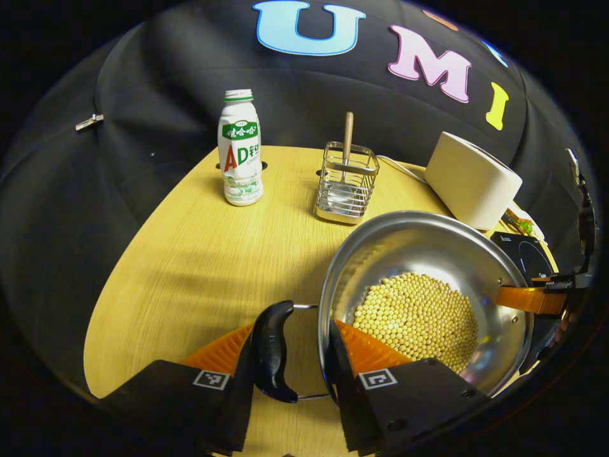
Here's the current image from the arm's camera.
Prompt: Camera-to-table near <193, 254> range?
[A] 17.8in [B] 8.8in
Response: [B]

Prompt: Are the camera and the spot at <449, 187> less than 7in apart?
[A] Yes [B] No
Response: [B]

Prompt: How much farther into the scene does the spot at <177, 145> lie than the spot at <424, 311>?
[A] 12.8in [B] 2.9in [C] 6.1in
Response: [A]

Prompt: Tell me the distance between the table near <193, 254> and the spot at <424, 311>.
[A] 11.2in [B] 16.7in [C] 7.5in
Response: [A]

